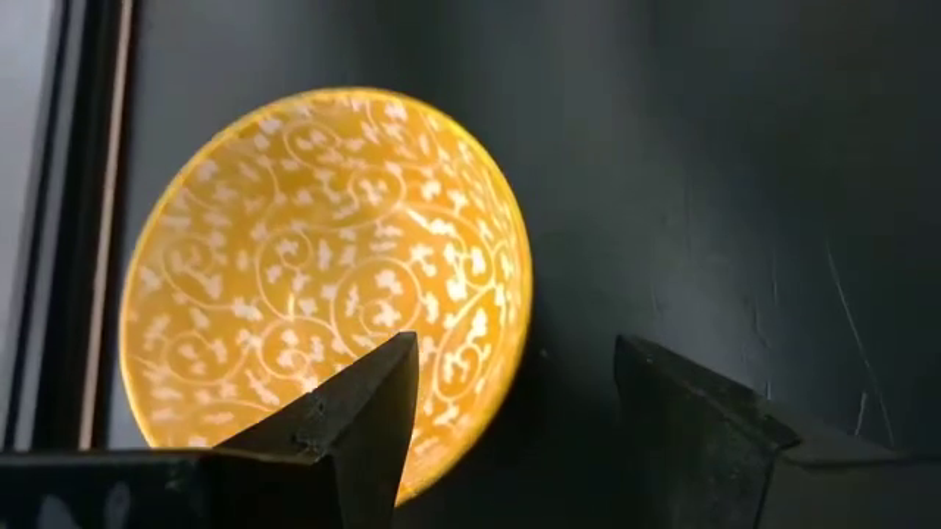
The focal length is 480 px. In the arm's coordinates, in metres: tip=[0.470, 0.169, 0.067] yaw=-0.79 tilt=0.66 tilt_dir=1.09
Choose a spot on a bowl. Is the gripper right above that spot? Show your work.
Bowl: at (325, 287)
Spot straight below the gripper: (523, 355)
Error right in the picture ≈ -0.077 m
Error up in the picture ≈ 0.030 m
Picture right, in the arm's axes = (cos(yaw), sin(yaw)) = (cos(-0.79), sin(-0.79)) = (0.704, -0.710)
Picture up, in the arm's axes = (-sin(yaw), cos(yaw)) = (0.710, 0.704)
Move = error right × picture right + error up × picture up = -0.077 × (0.704, -0.710) + 0.030 × (0.710, 0.704) = (-0.033, 0.076) m
New position = tip + move = (0.470, 0.169) + (-0.033, 0.076) = (0.437, 0.245) m
Distance to move = √((-0.033)² + 0.076²) = 0.083 m
Lined up (within 0.02 m)? 0.083 ≥ 0.02, so no
